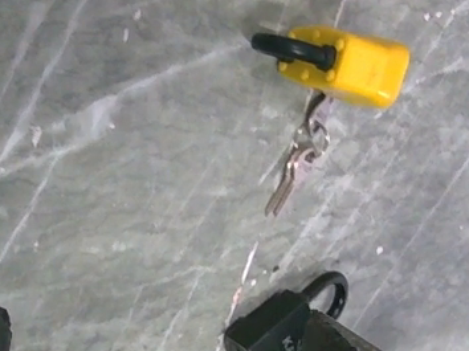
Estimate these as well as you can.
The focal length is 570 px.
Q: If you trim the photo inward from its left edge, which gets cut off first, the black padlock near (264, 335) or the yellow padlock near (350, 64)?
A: The black padlock
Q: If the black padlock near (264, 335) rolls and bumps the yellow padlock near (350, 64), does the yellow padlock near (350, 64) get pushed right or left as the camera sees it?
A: Right
